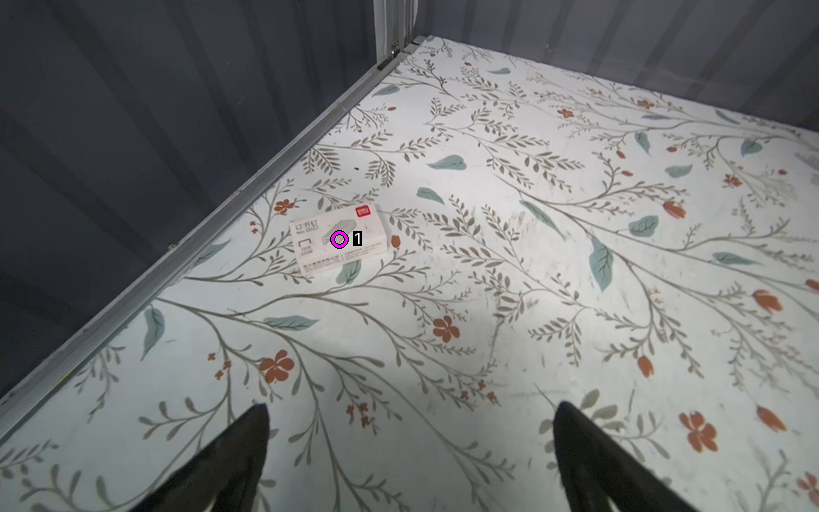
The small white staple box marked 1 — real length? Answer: 5.3 cm.
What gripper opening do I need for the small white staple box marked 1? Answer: 3.3 cm.
